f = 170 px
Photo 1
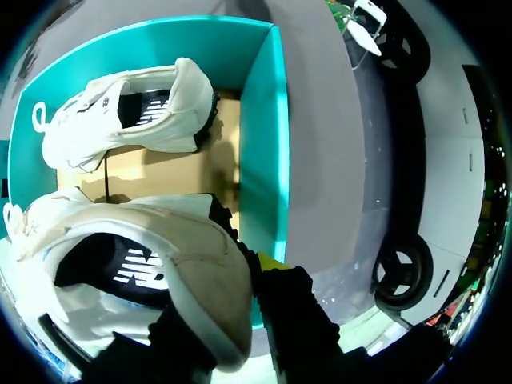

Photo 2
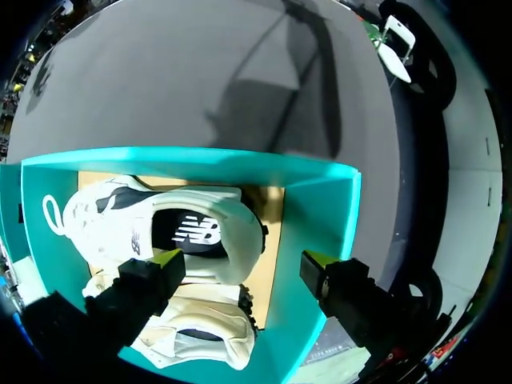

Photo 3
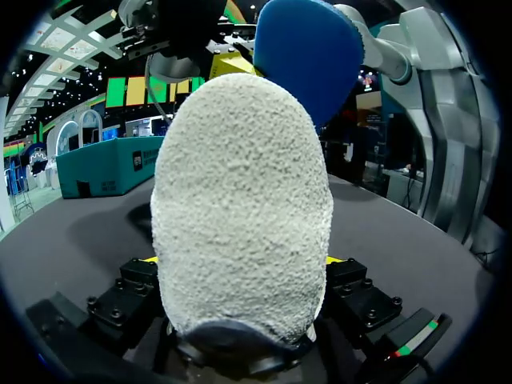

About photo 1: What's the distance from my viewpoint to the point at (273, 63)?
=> 10.8 centimetres
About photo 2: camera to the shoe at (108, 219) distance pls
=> 11.5 centimetres
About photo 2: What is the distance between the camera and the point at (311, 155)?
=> 23.4 centimetres
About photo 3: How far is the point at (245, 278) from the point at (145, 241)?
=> 18.5 centimetres
